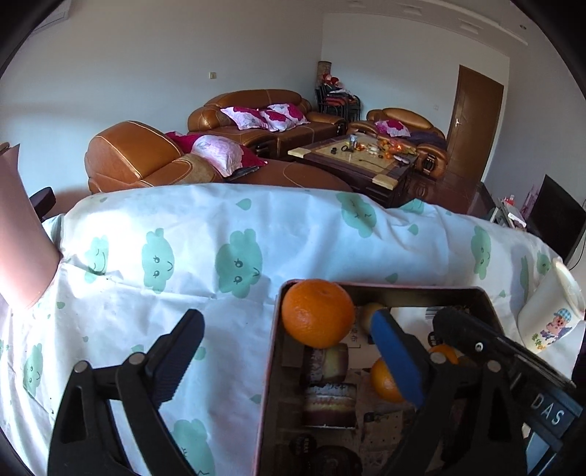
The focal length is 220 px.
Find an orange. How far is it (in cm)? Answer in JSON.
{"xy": [316, 308], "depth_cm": 13.0}
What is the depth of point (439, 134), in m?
2.570
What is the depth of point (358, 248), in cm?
19.8
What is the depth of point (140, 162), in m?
0.800
